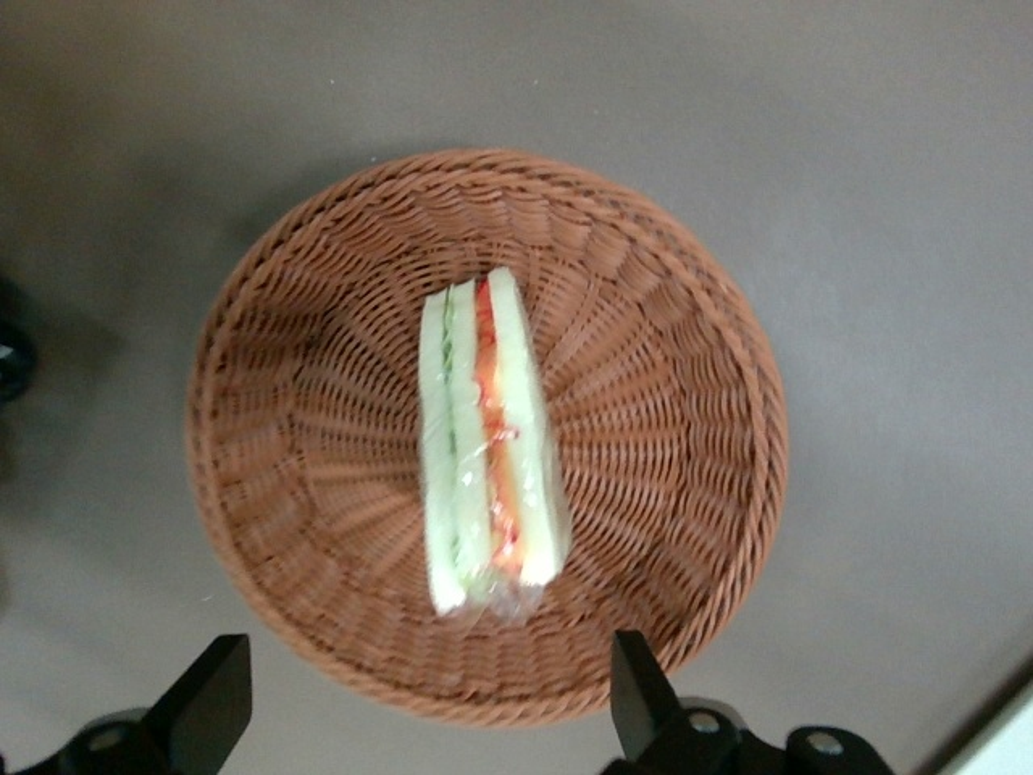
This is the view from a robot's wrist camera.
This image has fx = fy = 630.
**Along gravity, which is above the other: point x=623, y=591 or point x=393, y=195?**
point x=393, y=195

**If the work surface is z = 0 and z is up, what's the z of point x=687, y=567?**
3.5 cm

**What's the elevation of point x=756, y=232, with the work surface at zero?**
0.0 cm

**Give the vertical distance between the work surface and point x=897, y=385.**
0.0 cm

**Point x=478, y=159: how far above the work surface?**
5.5 cm

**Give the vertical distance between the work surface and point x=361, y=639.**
4.0 cm

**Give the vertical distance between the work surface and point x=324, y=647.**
5.0 cm

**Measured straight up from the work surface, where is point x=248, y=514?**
4.1 cm

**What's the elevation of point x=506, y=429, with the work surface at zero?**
9.3 cm

